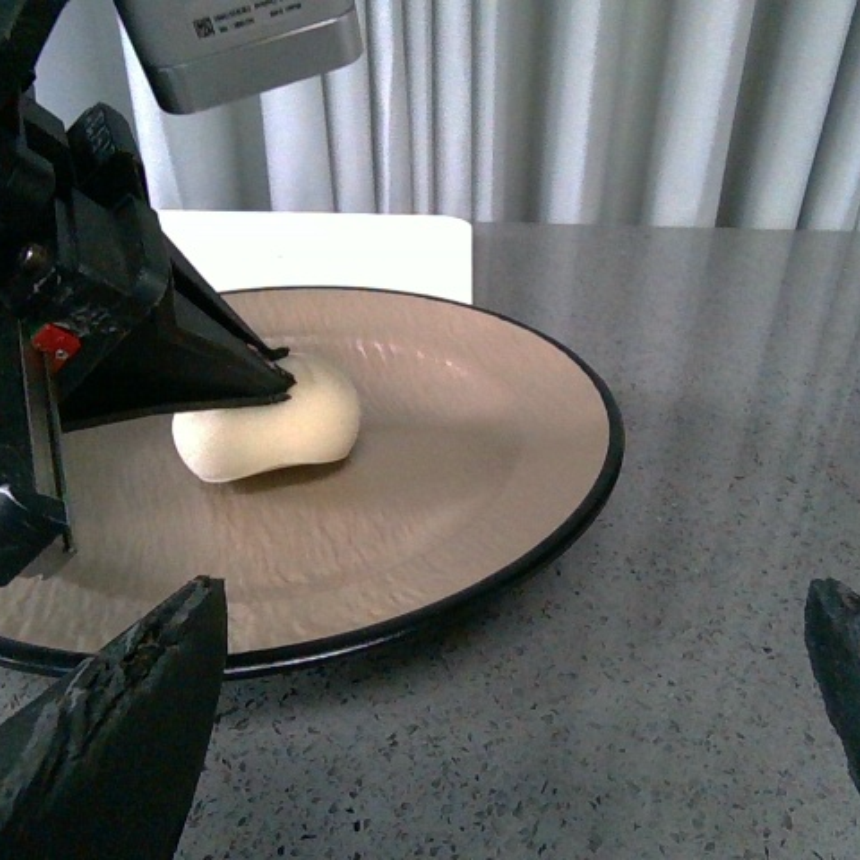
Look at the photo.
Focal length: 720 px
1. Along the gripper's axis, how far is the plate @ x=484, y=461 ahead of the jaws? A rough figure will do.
132 mm
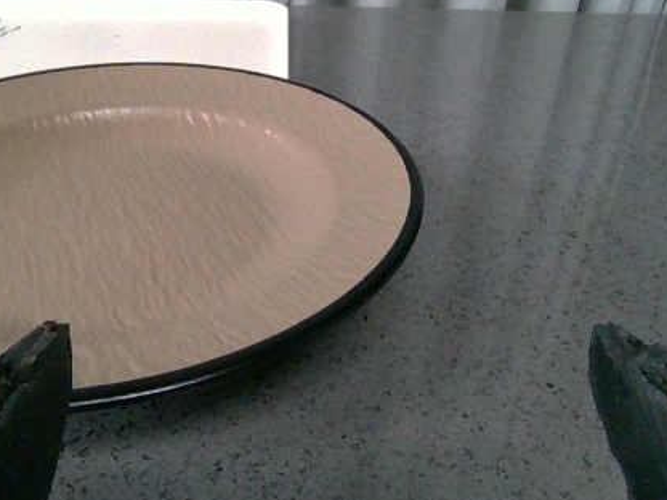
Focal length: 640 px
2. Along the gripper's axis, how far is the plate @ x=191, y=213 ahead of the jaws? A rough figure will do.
147 mm
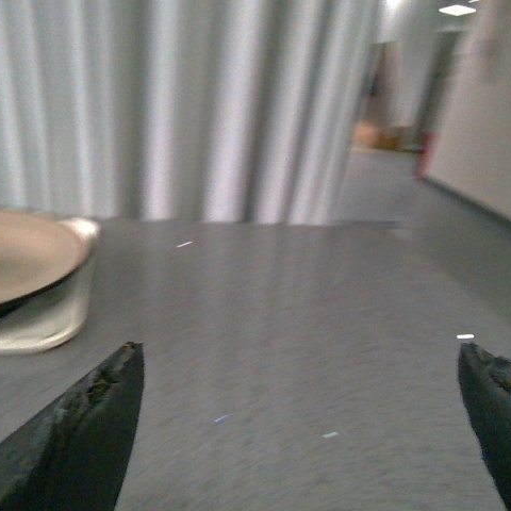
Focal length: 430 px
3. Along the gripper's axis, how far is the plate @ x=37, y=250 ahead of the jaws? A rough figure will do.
318 mm
